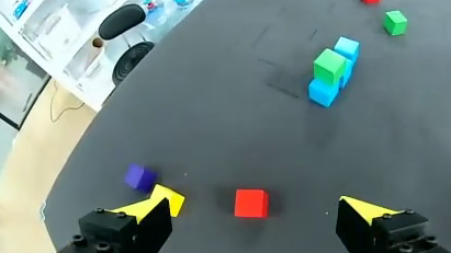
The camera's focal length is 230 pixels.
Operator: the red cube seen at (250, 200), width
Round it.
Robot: For the red cube seen at (250, 200), the width is 4 centimetres.
